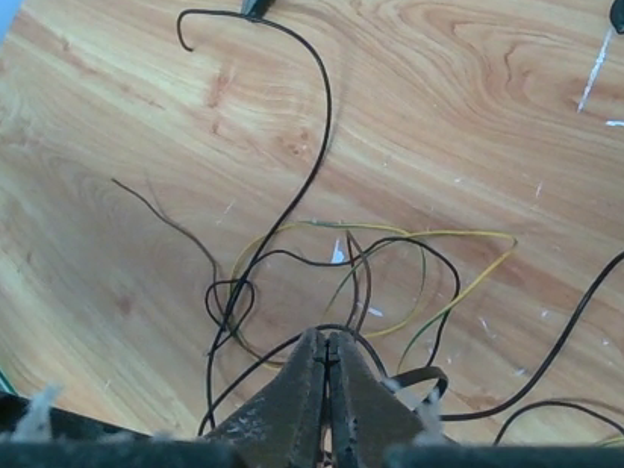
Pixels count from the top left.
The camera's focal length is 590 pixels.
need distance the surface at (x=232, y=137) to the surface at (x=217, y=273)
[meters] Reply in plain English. Estimated: 0.096 m.
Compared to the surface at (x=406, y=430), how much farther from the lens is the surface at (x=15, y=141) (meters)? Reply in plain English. Something like 0.475 m.
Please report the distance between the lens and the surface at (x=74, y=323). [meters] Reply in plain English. It's 0.450 m away.
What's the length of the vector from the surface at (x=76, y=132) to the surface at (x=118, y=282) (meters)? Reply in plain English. The distance is about 0.154 m.
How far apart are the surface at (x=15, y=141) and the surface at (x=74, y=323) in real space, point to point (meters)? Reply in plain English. Looks like 0.210 m.
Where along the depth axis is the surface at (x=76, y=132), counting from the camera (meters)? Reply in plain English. The surface at (x=76, y=132) sits about 0.511 m away.
